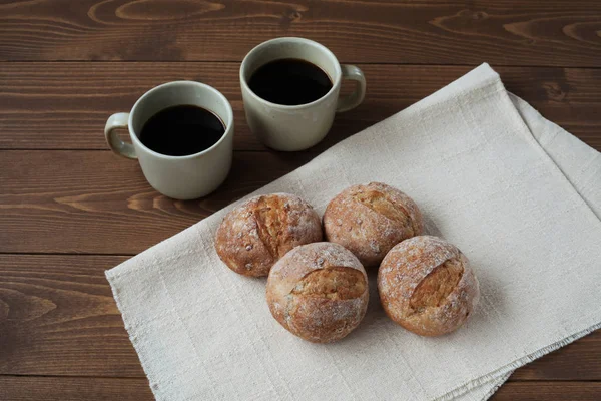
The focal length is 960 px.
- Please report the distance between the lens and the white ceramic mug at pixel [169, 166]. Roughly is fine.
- 76 cm.
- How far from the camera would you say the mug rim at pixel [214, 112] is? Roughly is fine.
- 80 cm.
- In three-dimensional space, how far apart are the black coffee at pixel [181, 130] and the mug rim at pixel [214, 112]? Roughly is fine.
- 3 cm.
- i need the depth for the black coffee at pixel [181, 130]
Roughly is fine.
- 79 cm.
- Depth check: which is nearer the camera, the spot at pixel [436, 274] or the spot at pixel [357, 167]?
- The spot at pixel [436, 274].
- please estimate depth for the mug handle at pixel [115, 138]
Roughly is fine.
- 79 cm.
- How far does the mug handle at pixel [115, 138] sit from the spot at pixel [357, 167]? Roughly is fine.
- 20 cm.
